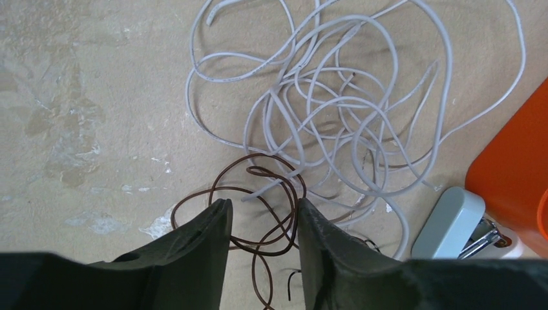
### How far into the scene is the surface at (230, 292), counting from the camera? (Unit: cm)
20.0 cm

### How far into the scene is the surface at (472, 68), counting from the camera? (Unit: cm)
17.5 cm

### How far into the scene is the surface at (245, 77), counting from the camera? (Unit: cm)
16.8 cm

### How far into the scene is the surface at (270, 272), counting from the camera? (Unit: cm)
19.8 cm

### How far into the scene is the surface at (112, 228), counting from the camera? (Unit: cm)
18.5 cm

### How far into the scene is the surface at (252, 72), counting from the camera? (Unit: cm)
16.7 cm

